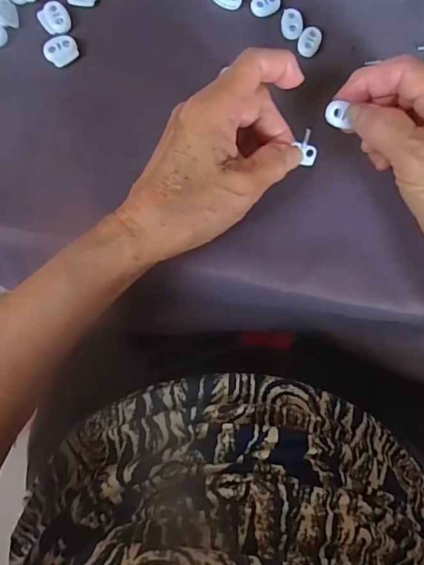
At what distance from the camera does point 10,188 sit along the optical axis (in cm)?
30.8

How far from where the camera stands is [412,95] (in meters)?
0.254

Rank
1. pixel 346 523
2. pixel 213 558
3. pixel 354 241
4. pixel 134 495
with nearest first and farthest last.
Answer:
pixel 213 558
pixel 346 523
pixel 134 495
pixel 354 241

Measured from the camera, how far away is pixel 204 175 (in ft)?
0.782

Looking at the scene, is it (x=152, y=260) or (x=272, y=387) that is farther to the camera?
(x=272, y=387)

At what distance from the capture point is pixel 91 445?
310 mm

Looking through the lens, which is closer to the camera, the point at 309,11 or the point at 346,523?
the point at 346,523

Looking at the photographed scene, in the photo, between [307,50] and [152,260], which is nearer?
[152,260]

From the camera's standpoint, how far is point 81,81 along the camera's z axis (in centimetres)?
32.0

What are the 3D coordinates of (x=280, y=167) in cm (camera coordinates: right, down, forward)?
(4.1, -6.9, 26.7)

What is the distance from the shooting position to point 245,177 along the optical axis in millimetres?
245

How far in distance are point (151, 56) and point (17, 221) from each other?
152 mm

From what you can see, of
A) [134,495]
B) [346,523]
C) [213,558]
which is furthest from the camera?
[134,495]

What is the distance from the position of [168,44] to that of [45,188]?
138 millimetres

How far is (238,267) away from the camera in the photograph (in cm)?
29.9

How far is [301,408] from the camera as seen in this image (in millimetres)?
293

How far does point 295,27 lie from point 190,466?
312 millimetres

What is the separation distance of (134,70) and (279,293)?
192 mm

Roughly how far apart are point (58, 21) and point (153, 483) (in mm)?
311

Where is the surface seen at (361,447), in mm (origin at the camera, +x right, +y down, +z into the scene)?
(98, 108, 287)

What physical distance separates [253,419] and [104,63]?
26.7 cm

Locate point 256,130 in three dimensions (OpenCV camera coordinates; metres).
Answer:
(0.028, -0.095, 0.280)

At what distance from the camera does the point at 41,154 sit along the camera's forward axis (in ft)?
1.024
